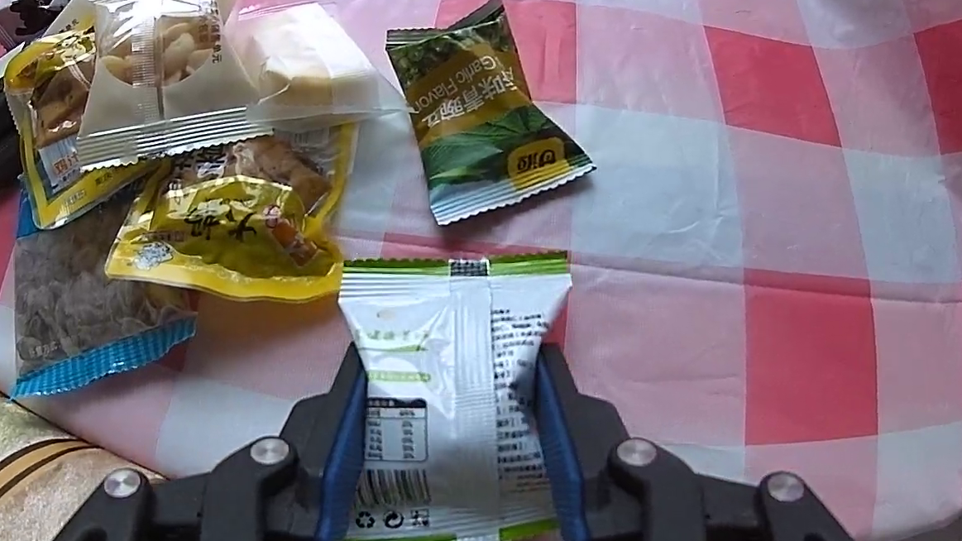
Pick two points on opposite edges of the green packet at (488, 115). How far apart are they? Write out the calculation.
Actual span ≈ 5.9 cm
Edges: (458, 21), (516, 200)
Span in pixels = √((516 - 458)² + (200 - 21)²) = 188 px
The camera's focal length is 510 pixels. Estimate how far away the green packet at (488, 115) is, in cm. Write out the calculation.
Depth = focal length · actual span / span in pixels = 510 · 5.9 / 188 = 16.0 cm
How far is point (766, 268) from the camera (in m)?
0.140
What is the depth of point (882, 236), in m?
0.140
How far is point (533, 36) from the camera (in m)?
0.185
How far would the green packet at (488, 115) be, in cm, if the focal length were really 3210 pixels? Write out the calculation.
Depth = focal length · actual span / span in pixels = 3210 · 5.9 / 188 = 100.7 cm
